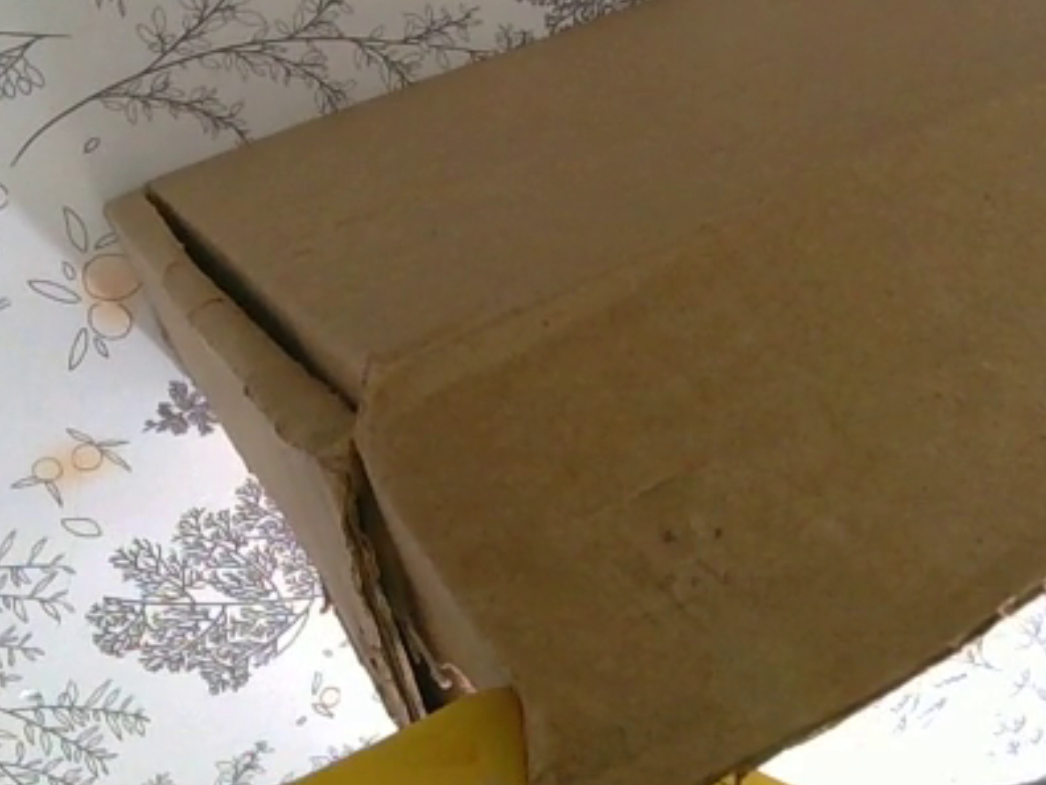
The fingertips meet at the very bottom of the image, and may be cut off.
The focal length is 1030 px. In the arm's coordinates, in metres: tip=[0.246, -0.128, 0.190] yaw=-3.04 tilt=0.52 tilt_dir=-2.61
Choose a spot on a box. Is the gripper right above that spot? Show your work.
Box: at (851, 265)
Going straight down, the gripper lands at: (192, 363)
Offset right in the picture ≈ 0.052 m
Offset up in the picture ≈ 0.038 m
Picture right, in the arm's axes = (cos(yaw), sin(yaw)) = (cos(-3.04), sin(-3.04)) = (-0.995, -0.101)
Picture up, in the arm's axes = (-sin(yaw), cos(yaw)) = (0.101, -0.995)
Move = offset right × picture right + offset up × picture up = 0.052 × (-0.995, -0.101) + 0.038 × (0.101, -0.995) = (-0.048, -0.043) m
New position = tip + move = (0.246, -0.128) + (-0.048, -0.043) = (0.198, -0.171) m
Length of the move = √((-0.048)² + (-0.043)²) = 0.064 m
Lined up (within 0.02 m)? 0.064 ≥ 0.02, so no
